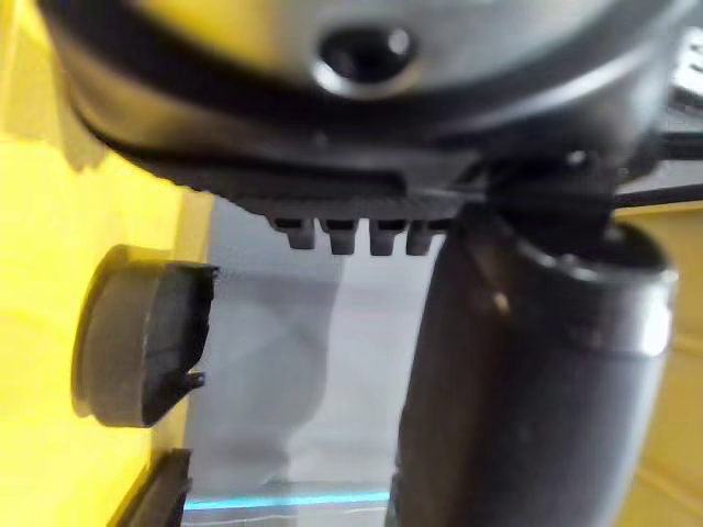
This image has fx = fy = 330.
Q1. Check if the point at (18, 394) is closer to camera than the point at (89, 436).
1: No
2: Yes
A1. 2

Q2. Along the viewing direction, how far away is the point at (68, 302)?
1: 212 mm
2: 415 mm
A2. 1

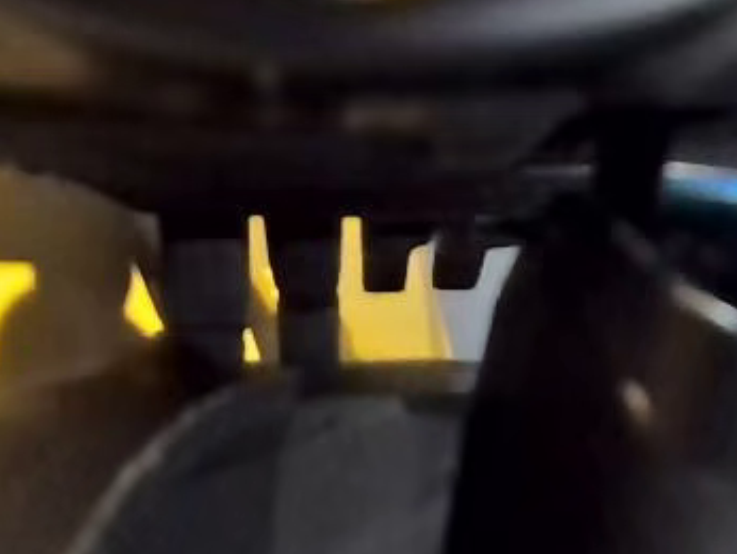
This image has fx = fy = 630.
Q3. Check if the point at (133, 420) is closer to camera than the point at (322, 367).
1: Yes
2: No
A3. 1

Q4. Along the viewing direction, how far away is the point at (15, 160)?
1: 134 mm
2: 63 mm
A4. 2

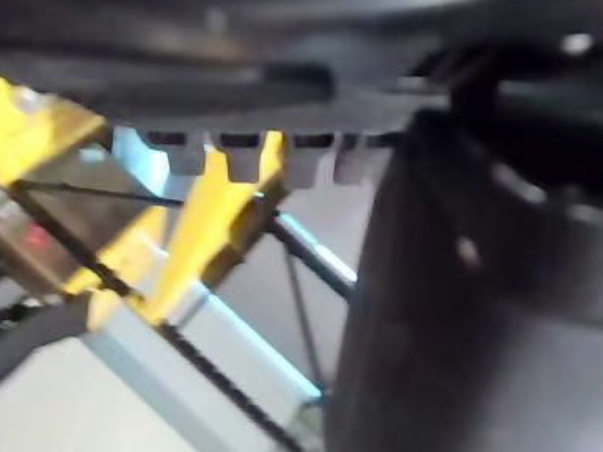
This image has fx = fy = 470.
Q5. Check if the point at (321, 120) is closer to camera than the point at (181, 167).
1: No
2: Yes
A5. 2

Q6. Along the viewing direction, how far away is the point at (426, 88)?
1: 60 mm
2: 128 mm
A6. 1

